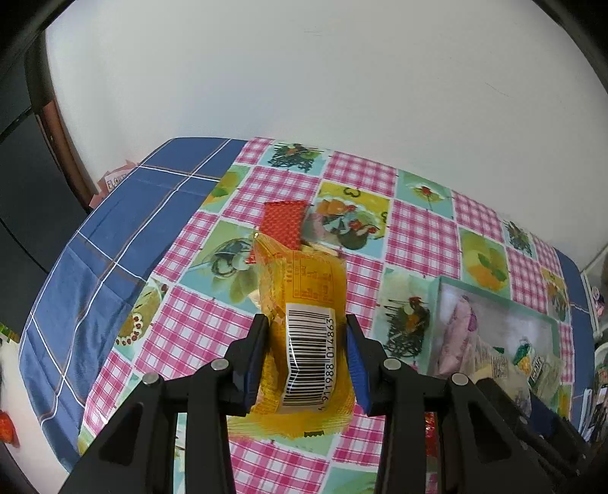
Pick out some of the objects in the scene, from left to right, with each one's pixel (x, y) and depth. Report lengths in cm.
- red packet: [282, 221]; 29.9 cm
- checkered fruit tablecloth: [382, 219]; 33.1 cm
- pink plastic package: [461, 330]; 19.9 cm

